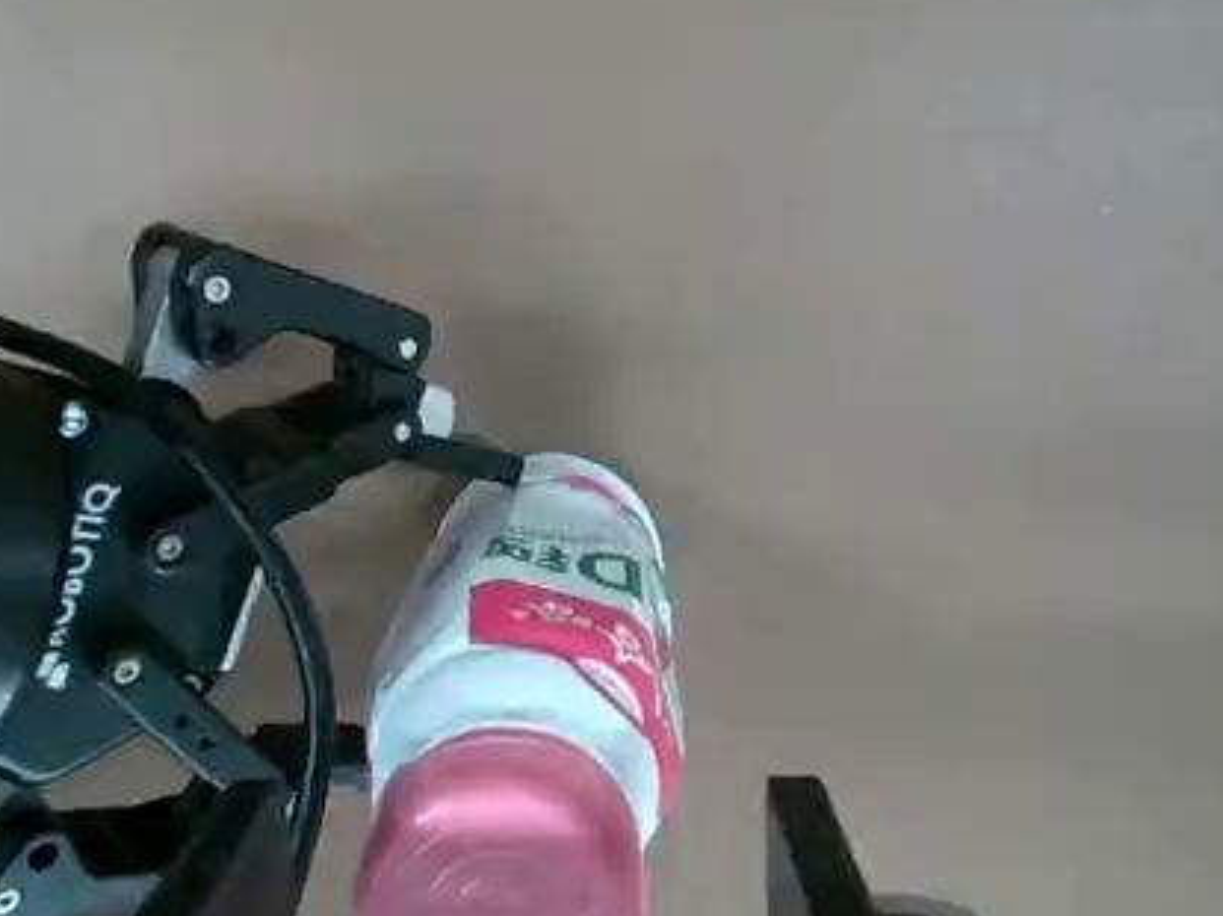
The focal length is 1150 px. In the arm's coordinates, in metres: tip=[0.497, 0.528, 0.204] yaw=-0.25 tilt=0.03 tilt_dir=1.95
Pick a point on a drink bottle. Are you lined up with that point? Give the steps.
Drink bottle: at (539, 621)
Going straight down, the gripper lands at: (535, 810)
Gap right in the picture ≈ -0.002 m
Gap up in the picture ≈ 0.016 m
Picture right, in the arm's axes = (cos(yaw), sin(yaw)) = (cos(-0.25), sin(-0.25)) = (0.969, -0.247)
Picture up, in the arm's axes = (-sin(yaw), cos(yaw)) = (0.247, 0.969)
Move = gap right × picture right + gap up × picture up = -0.002 × (0.969, -0.247) + 0.016 × (0.247, 0.969) = (0.002, 0.016) m
Goal = tip + move = (0.497, 0.528) + (0.002, 0.016) = (0.499, 0.544) m
Distance to move = √(0.002² + 0.016²) = 0.016 m
Lined up (within 0.02 m)? 0.016 < 0.02, so yes
